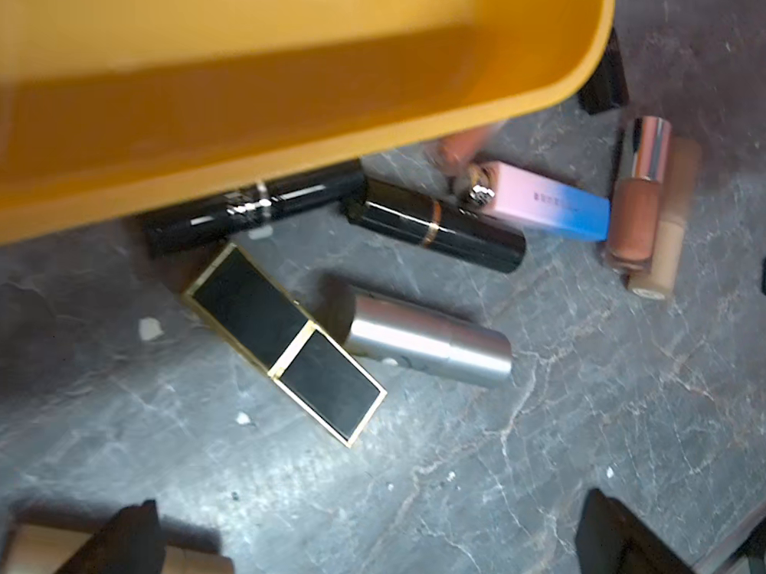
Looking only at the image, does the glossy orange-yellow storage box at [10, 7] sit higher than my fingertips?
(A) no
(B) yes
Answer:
B
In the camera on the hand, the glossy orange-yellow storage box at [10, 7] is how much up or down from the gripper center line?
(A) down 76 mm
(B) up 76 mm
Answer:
B
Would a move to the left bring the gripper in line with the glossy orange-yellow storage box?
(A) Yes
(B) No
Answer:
A
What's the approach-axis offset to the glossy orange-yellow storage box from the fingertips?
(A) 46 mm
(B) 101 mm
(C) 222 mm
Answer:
B
